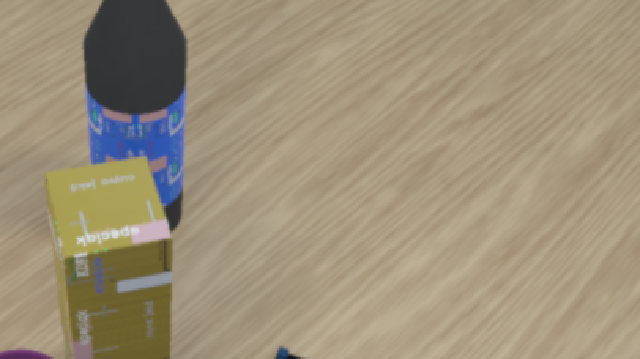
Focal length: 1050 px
which of point (197, 125) and point (144, 285) does the camera see from farther away
point (197, 125)
How far off is point (405, 304) from whoever took this picture (cm)?
86.0
Estimate how far from the lens the box @ (112, 292) is. I need it in cm.
62.8
Give me the depth of point (472, 59). I need it in cm.
108.6
